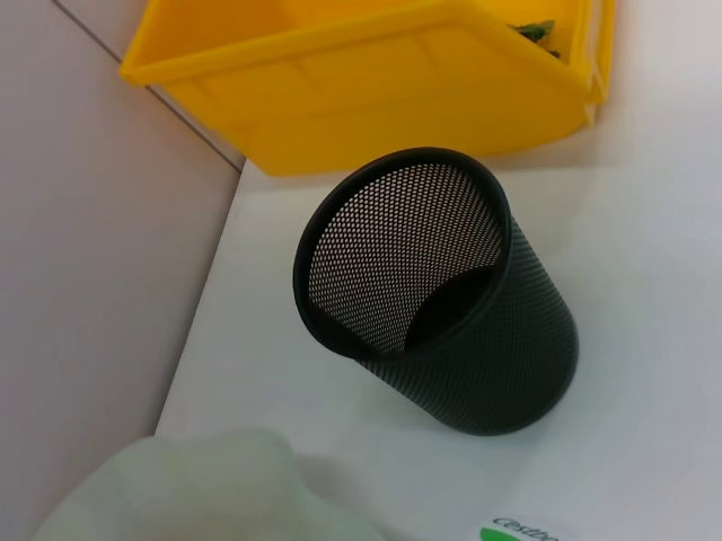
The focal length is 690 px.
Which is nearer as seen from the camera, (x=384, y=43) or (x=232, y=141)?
(x=384, y=43)

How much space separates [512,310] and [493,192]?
0.133 feet

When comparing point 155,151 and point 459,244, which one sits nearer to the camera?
point 459,244

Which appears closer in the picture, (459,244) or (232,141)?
(459,244)

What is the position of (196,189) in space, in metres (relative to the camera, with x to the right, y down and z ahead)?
(-0.098, -0.053, 0.431)

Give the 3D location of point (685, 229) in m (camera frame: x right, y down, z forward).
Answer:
(0.143, -0.019, 0.299)

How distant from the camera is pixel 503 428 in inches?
11.45

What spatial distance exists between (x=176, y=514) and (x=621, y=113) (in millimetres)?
288

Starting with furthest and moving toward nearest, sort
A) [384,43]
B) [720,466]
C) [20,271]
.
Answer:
[20,271]
[384,43]
[720,466]

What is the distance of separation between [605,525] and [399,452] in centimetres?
9.3

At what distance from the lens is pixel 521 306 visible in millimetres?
237

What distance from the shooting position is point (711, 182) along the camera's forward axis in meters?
0.30

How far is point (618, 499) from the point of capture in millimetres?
265

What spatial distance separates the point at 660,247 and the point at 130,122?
282 millimetres

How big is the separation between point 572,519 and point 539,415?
4.2cm

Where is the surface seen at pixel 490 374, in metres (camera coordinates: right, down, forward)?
(0.049, 0.036, 0.247)

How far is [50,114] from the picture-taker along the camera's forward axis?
0.35 metres

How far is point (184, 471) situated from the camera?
1.039ft

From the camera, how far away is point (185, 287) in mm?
423

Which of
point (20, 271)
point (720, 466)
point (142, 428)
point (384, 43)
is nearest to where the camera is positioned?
point (720, 466)

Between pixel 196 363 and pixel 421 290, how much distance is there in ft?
0.50

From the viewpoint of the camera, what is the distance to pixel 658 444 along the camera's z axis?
26.7 centimetres

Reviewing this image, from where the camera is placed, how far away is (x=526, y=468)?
287 mm
